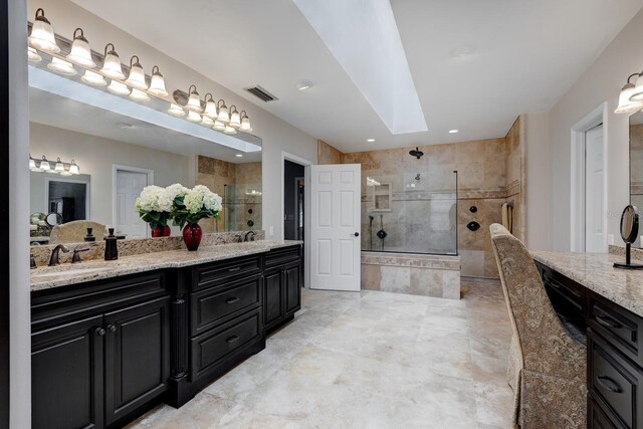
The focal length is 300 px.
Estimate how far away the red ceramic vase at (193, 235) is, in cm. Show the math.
Edges: (192, 223), (192, 251)
Actual size ≈ 23.4 cm
Size in pixels = 251 - 223 = 28 px
Depth = focal length · actual size / size in pixels = 300 · 23.4 / 28 = 250.7 cm
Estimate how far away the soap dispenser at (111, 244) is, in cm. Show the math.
Edges: (111, 227), (111, 260)
Actual size ≈ 21.8 cm
Size in pixels = 260 - 227 = 33 px
Depth = focal length · actual size / size in pixels = 300 · 21.8 / 33 = 198.2 cm
